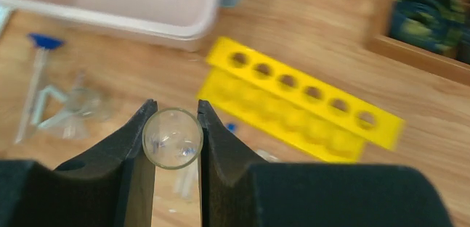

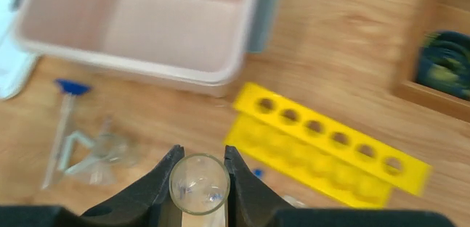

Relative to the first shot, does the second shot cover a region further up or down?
up
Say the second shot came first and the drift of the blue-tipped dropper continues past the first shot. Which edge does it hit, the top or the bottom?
the top
